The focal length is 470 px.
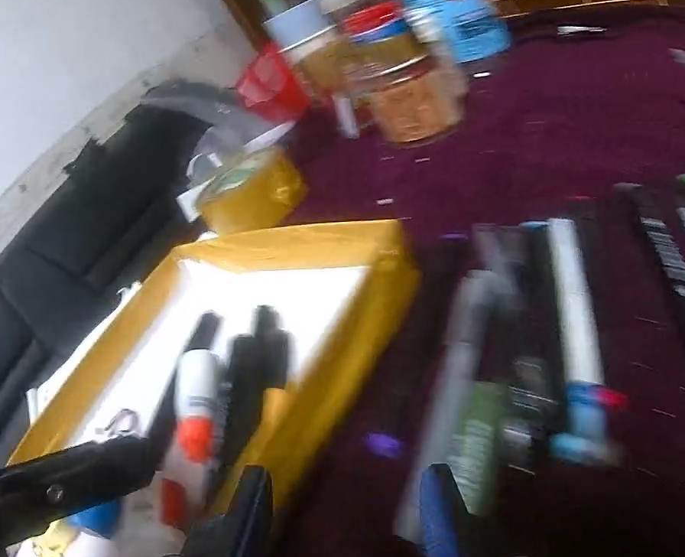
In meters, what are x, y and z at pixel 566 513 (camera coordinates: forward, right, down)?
(0.142, 0.084, 0.082)

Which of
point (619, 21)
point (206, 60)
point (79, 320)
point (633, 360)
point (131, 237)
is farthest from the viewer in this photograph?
point (206, 60)

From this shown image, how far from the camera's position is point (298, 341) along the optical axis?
0.285 m

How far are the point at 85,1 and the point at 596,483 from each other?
1.891 metres

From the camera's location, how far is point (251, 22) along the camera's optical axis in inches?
61.19

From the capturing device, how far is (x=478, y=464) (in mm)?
165

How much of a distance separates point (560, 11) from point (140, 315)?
69.0 cm

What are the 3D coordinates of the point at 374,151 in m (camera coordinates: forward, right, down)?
(0.462, 0.032, -0.128)

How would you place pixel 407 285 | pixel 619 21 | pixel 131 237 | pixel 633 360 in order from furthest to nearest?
pixel 131 237
pixel 619 21
pixel 407 285
pixel 633 360

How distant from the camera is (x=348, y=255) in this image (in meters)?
0.307

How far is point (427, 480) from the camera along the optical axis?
0.105m

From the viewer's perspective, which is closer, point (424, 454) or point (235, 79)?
point (424, 454)

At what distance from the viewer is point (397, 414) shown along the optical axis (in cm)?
20.1

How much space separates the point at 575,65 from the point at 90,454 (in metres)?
0.540

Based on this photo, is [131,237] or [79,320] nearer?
[79,320]

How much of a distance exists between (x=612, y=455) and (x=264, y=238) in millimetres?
265

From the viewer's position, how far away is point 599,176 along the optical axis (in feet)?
0.916

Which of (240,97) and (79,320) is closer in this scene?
(79,320)

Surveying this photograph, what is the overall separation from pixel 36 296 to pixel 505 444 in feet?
3.971

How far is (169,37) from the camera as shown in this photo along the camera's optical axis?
1.543m

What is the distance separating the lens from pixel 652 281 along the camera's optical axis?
7.86 inches

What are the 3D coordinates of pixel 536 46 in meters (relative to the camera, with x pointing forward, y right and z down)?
(0.520, 0.245, -0.310)

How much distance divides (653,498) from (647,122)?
30.0 cm
